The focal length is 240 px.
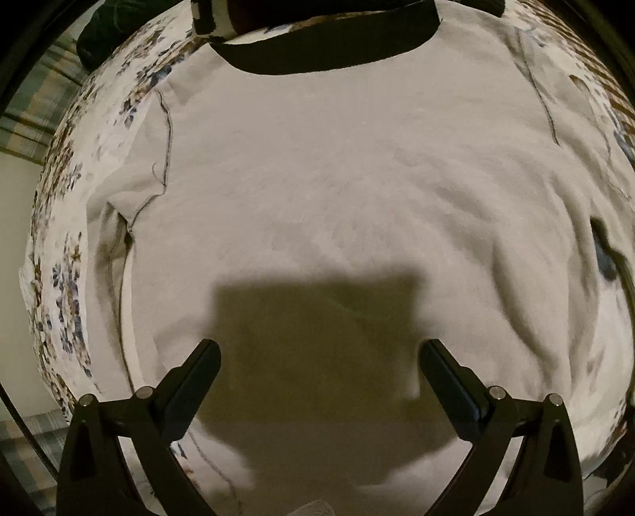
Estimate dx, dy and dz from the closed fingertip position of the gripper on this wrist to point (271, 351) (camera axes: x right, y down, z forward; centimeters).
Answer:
(-2.7, 1.2, 0.2)

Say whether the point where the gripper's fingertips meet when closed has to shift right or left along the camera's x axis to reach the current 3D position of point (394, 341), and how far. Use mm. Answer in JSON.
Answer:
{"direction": "right", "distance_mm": 39}

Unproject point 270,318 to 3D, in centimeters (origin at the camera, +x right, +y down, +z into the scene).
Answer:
(-2.7, 2.7, 13.3)

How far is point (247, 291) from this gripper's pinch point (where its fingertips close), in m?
0.047

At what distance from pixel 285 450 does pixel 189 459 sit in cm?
11.9

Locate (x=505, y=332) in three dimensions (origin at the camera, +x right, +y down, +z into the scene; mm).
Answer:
(99, 33, 96)

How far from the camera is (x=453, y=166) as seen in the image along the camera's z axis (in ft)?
0.348

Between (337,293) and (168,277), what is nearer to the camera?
(337,293)

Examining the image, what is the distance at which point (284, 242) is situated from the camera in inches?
5.17

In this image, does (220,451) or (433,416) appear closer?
(433,416)

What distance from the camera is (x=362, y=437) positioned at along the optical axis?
0.115 metres

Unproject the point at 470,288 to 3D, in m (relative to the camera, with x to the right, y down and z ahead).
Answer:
(0.076, 0.009, 0.103)

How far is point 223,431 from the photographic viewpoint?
0.139m

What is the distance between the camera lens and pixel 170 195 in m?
0.163

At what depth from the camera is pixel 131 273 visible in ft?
0.566

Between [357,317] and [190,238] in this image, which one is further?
[190,238]

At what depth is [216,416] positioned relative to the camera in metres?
0.141

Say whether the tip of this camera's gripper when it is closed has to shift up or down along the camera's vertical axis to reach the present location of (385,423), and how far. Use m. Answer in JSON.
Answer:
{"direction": "down", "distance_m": 0.052}

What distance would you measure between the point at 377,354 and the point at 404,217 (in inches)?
2.79

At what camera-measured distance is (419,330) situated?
0.111 m

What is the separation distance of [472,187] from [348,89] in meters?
0.102

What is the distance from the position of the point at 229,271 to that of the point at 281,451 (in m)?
0.124

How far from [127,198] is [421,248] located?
25.3cm

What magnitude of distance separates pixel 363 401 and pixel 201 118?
9.83 inches

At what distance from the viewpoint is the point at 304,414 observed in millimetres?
125
